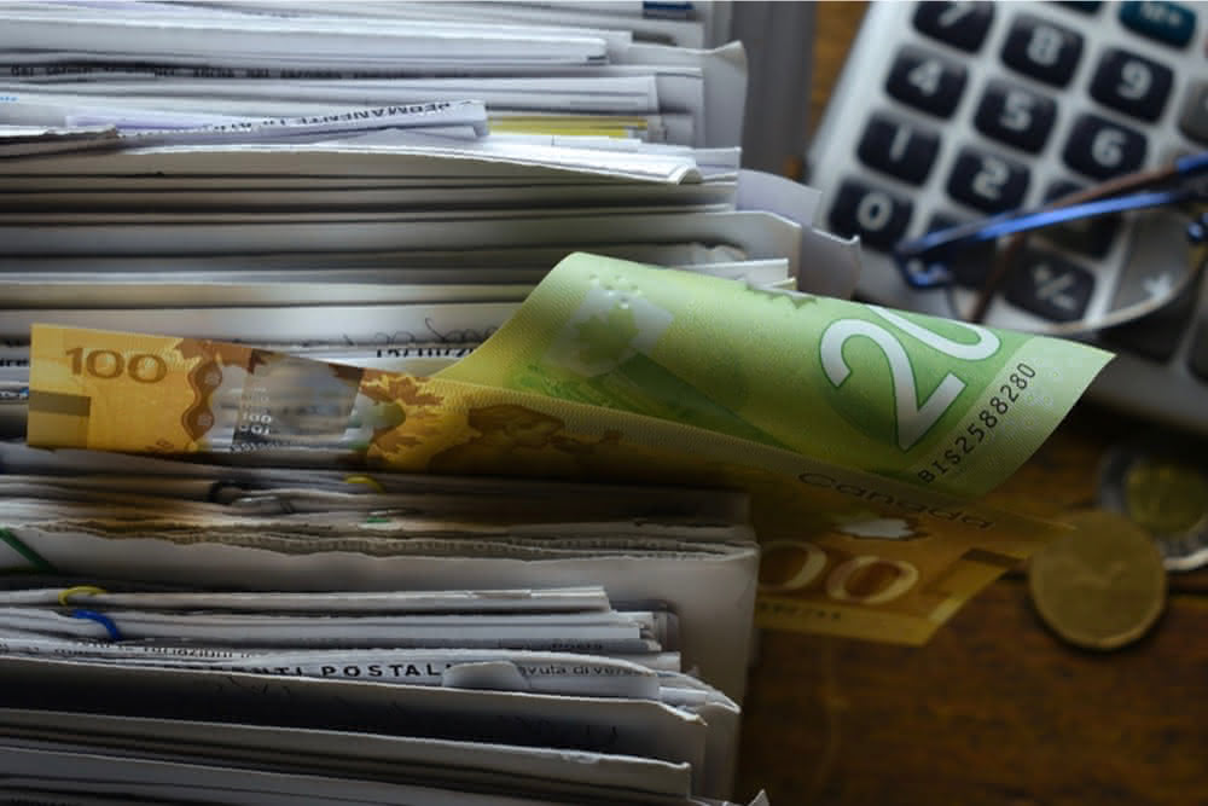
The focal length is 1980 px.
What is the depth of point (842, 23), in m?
0.393
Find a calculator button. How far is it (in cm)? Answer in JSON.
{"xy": [1050, 285], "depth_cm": 36.6}
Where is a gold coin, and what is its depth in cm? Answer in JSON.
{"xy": [1099, 581], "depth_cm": 37.2}
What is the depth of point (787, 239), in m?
0.284
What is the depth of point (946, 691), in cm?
37.4
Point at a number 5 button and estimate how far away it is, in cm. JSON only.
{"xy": [1015, 116], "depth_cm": 36.3}
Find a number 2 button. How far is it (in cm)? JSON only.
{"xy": [987, 181], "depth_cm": 36.6}
